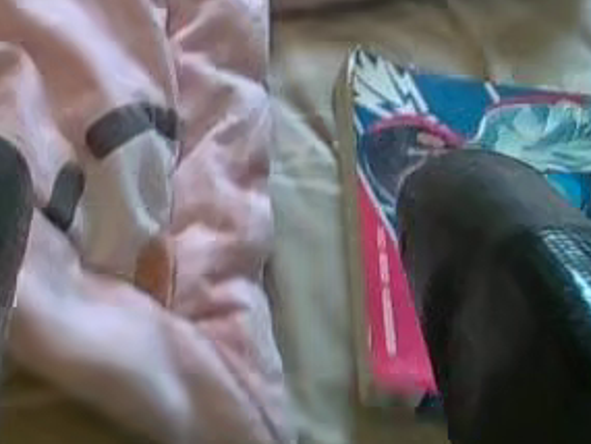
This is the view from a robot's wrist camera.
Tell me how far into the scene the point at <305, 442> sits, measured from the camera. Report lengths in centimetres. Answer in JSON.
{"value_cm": 27.7}
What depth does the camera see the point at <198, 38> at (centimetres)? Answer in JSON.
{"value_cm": 31.0}
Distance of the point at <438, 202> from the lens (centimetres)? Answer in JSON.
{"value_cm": 9.6}
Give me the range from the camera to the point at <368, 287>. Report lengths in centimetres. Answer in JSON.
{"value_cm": 29.5}
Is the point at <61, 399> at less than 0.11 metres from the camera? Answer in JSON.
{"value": false}
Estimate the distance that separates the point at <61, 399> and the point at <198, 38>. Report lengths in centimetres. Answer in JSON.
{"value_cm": 13.9}
